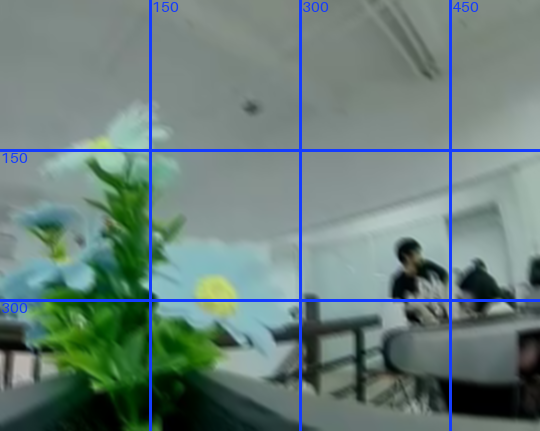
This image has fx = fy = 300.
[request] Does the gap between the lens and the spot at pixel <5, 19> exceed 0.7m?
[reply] yes
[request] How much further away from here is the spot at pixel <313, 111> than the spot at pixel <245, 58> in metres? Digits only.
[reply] 1.12
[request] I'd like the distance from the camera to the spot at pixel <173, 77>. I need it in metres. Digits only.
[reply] 3.16
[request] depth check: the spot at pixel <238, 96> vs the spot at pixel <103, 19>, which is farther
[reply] spot at pixel <238, 96>
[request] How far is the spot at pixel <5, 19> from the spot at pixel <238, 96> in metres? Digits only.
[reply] 2.73
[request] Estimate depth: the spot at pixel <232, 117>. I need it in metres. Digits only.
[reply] 4.03
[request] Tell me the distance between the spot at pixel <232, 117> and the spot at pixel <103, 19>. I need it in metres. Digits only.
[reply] 2.12
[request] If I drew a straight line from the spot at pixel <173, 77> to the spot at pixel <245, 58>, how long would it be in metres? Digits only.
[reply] 0.82
